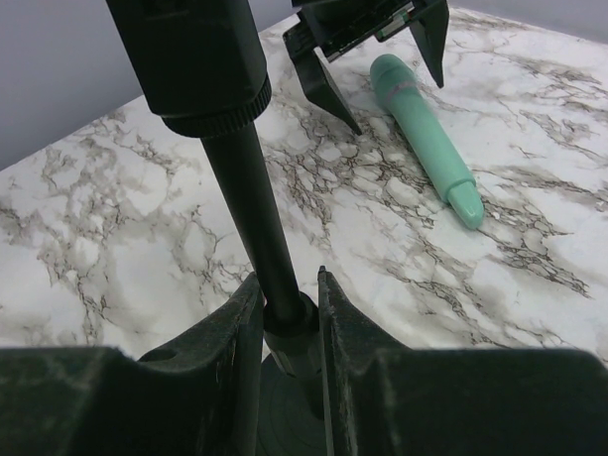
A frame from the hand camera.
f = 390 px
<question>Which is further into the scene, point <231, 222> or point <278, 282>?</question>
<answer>point <231, 222></answer>
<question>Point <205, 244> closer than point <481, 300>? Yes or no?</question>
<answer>no</answer>
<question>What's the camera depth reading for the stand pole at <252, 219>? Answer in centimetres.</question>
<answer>9.7 cm</answer>
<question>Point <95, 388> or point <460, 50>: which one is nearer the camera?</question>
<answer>point <95, 388></answer>
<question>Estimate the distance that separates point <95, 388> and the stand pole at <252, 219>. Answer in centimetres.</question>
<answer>6.4 cm</answer>
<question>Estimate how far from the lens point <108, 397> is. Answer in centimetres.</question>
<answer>3.8 cm</answer>
